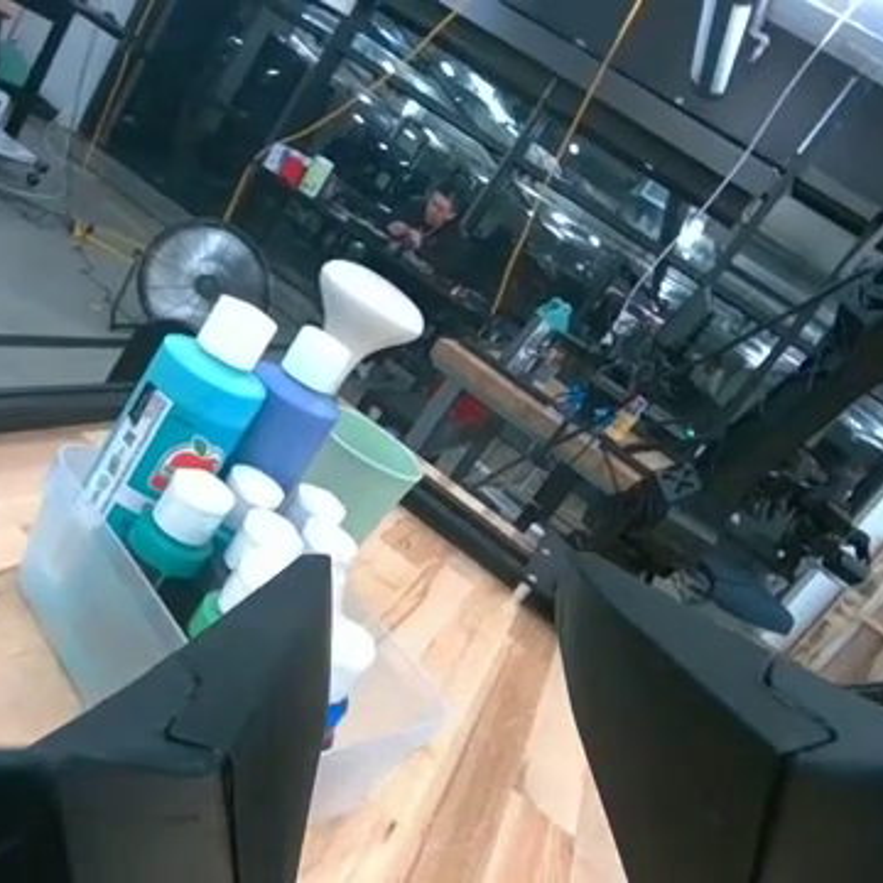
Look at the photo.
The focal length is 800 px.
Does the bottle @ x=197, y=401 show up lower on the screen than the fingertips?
No.
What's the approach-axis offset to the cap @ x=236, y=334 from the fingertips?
~9 in.
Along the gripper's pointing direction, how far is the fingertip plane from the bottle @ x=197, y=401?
~9 in.
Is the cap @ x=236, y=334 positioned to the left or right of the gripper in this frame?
Left.
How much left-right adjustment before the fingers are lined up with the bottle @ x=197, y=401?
Left by 3 in.
